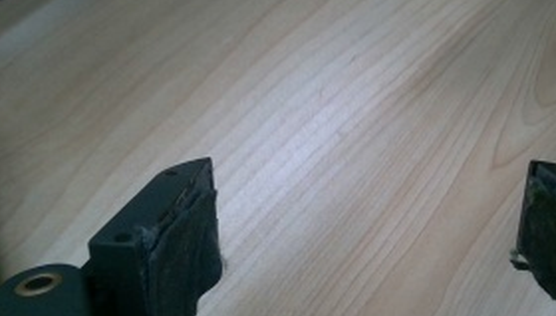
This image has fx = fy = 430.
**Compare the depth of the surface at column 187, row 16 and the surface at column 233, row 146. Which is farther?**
the surface at column 187, row 16

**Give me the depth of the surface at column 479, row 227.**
0.169 m

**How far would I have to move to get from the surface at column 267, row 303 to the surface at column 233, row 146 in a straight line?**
0.064 m

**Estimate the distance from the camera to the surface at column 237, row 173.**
0.174 m

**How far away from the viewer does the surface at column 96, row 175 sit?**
0.171 m

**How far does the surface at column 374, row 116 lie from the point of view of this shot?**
0.189 m

